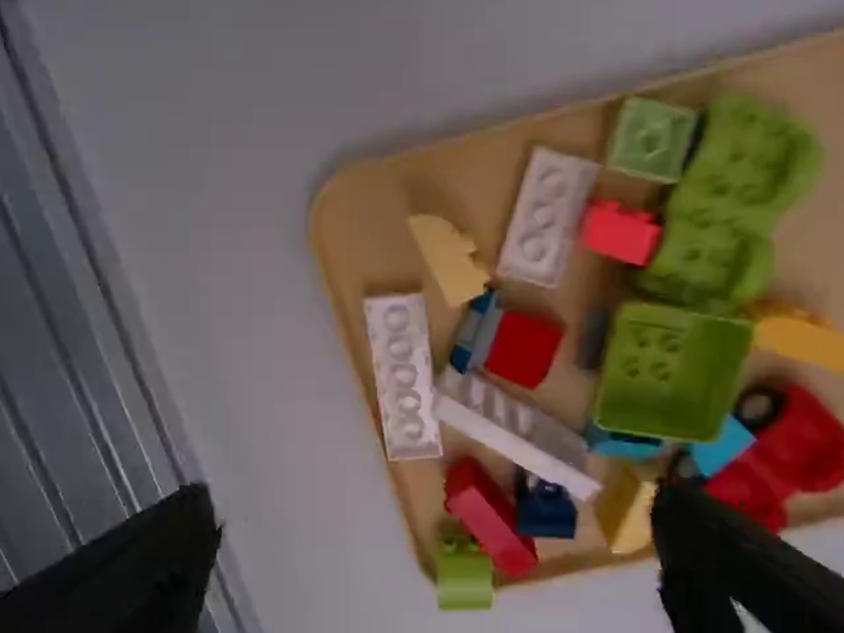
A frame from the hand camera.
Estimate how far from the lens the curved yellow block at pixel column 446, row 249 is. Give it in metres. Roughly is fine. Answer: 0.25 m
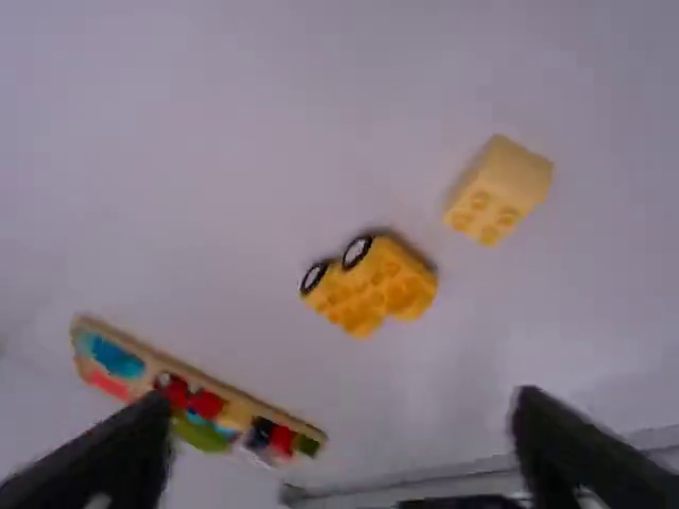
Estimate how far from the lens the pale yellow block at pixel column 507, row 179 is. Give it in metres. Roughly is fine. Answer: 0.19 m
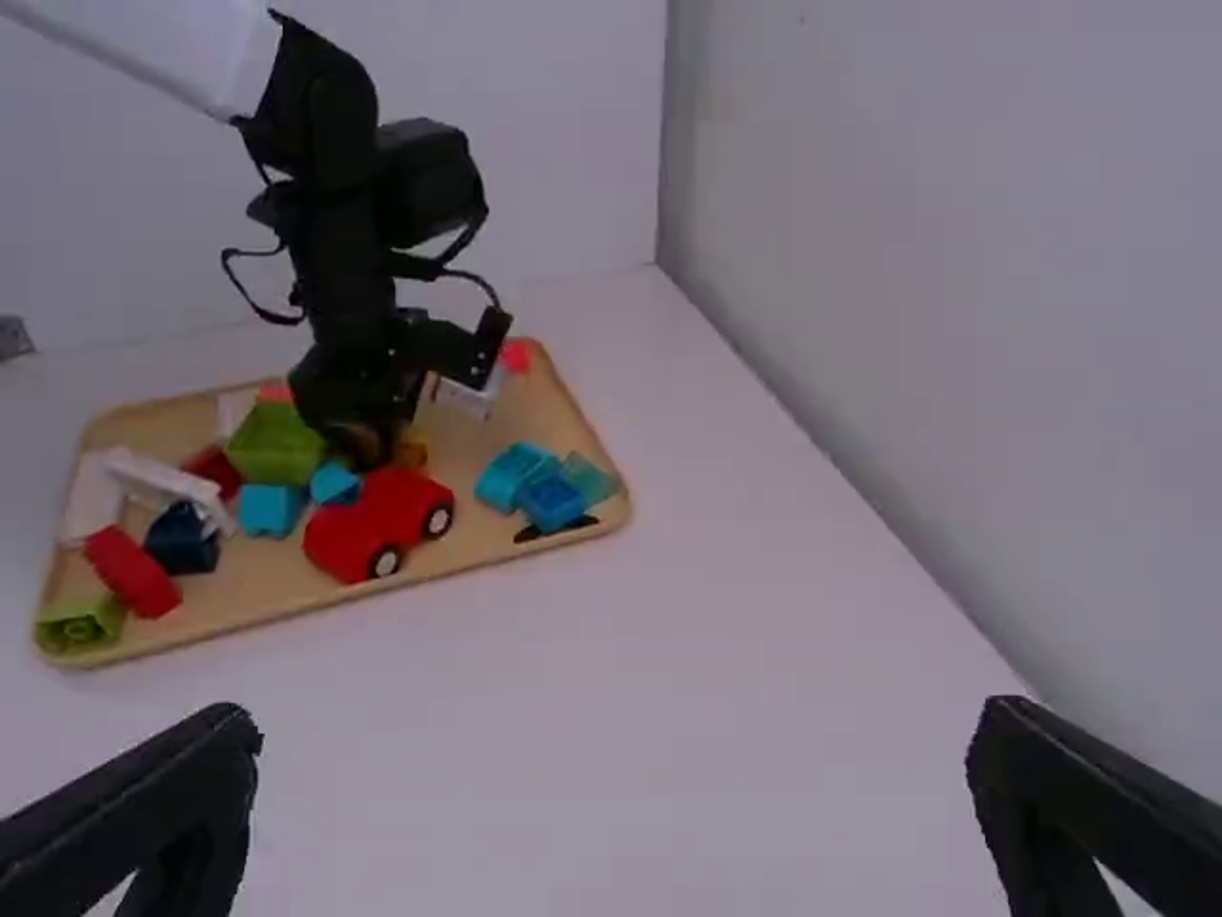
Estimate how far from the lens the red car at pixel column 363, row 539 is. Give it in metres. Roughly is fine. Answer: 0.47 m
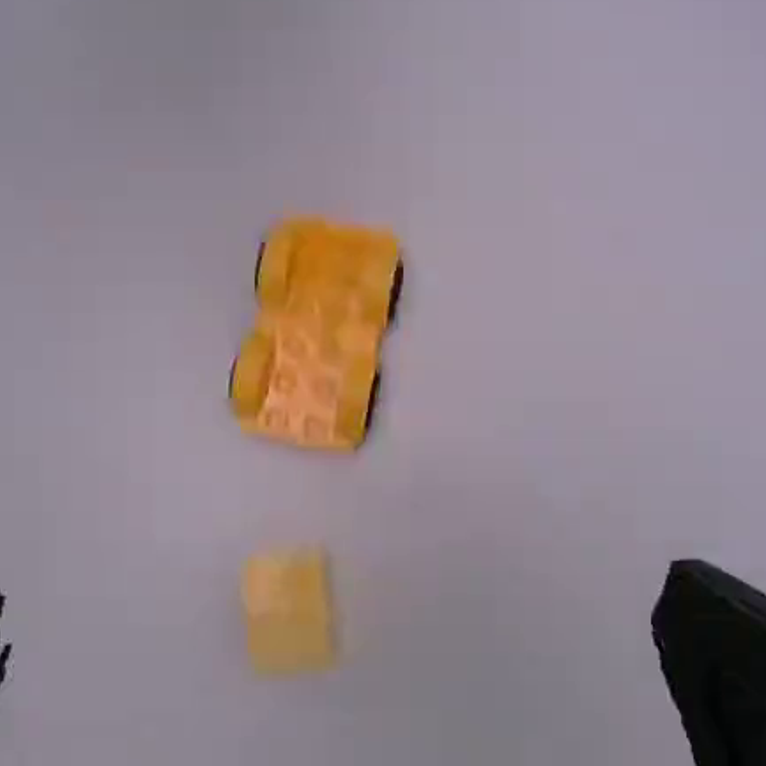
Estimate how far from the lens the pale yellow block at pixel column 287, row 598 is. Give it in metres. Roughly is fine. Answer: 0.27 m
